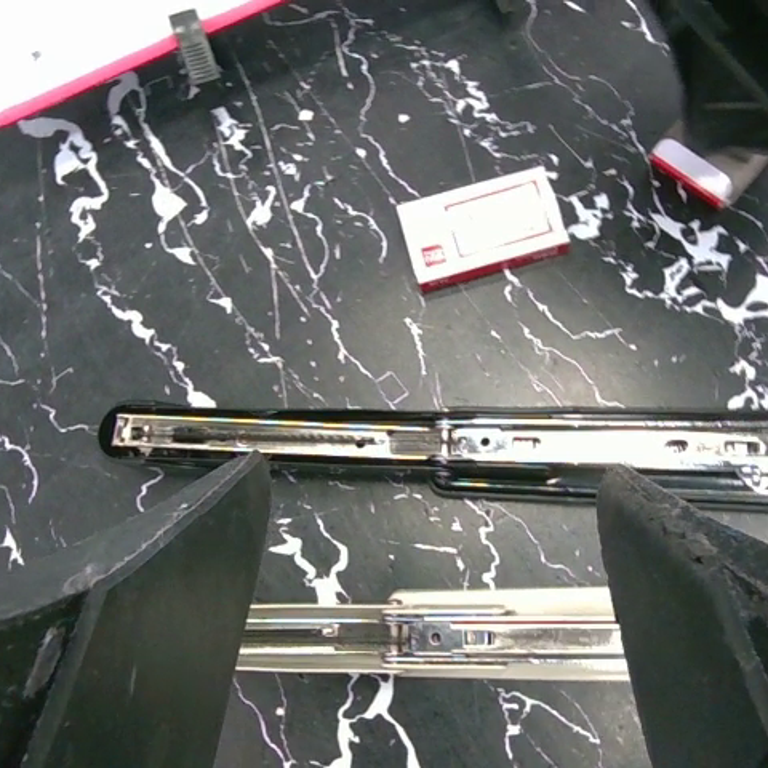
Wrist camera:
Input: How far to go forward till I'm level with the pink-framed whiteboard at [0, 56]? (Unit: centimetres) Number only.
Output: 22.6
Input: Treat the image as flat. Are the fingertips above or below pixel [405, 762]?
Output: above
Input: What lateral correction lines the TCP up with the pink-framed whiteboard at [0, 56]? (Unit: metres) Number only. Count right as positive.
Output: -0.192
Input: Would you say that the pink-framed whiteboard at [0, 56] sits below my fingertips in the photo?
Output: no
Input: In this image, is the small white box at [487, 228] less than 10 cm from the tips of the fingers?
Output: no
